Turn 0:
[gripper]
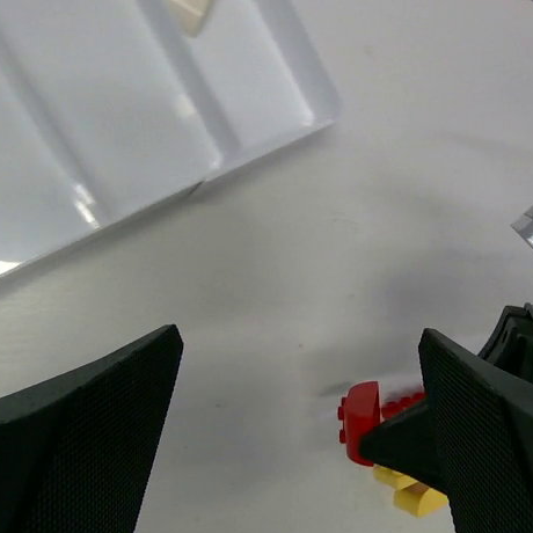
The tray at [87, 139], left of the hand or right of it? Confirmed: left.
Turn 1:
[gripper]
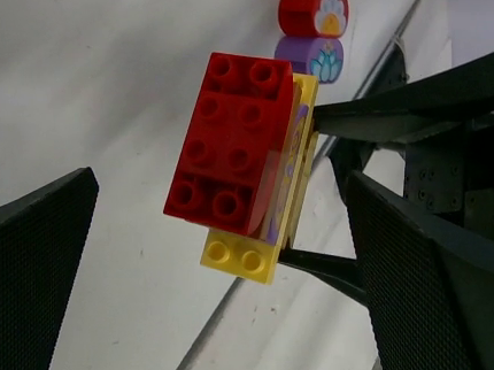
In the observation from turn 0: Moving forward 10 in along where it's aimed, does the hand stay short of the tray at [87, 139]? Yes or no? No.
